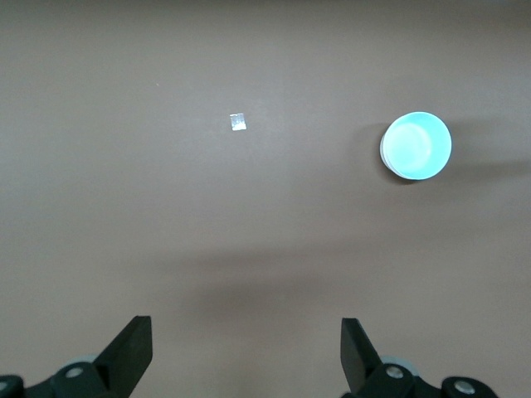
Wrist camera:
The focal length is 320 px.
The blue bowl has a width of thirteen centimetres.
